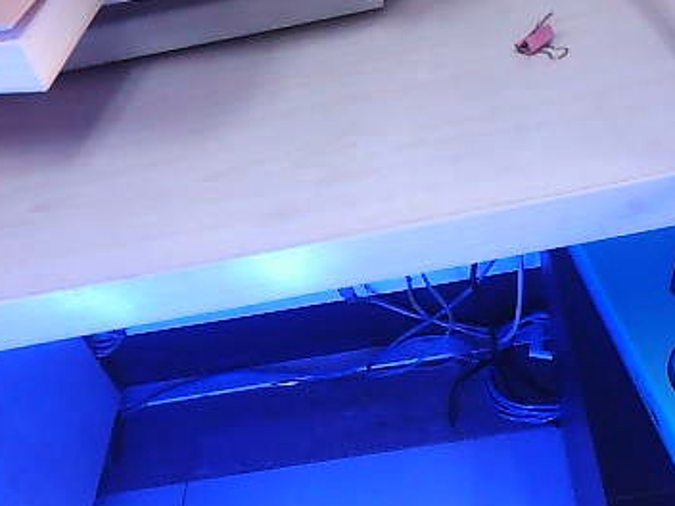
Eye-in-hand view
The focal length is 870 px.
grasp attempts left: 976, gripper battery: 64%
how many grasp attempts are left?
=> There are 976 grasp attempts left.
Compute the norm of the vector from the surface at x=112, y=200 to the small pink clip at x=539, y=35.
=> 197 millimetres
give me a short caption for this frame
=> Desk with blue-lit space below
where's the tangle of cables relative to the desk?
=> under the desk
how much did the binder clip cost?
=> Can't tell the clip's price from a photo.
